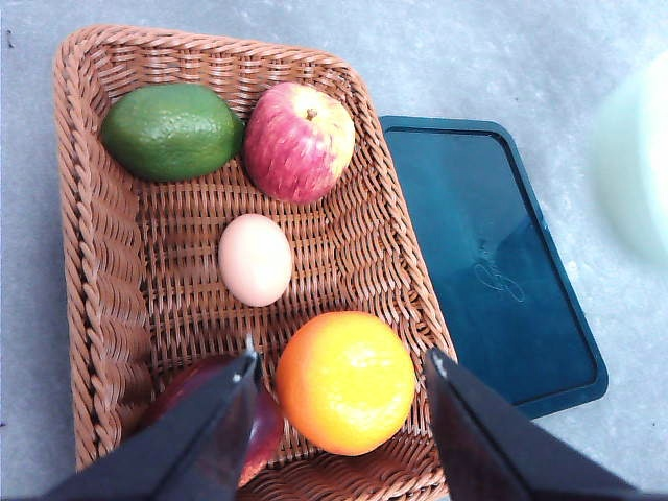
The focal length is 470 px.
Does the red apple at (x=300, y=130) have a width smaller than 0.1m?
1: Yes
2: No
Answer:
1: Yes
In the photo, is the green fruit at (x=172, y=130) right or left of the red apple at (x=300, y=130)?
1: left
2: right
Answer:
1: left
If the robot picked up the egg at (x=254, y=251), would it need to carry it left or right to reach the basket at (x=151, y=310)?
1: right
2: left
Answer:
2: left
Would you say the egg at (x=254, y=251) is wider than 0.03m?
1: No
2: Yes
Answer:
2: Yes
